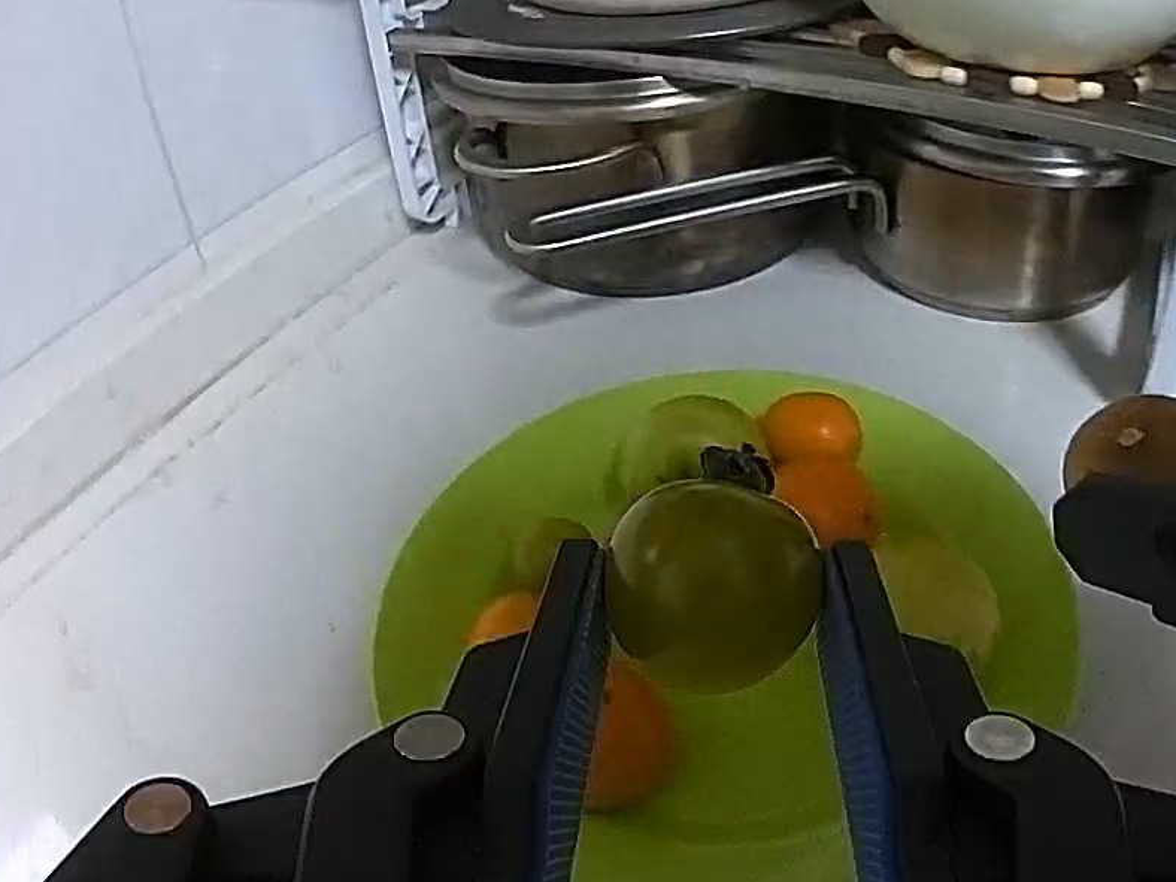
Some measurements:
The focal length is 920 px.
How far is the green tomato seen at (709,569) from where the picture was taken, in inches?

approximately 4.2 in

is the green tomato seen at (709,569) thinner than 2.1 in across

yes

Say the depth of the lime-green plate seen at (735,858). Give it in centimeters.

approximately 21.0 cm

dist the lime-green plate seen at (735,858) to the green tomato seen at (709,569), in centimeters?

approximately 15.0 cm

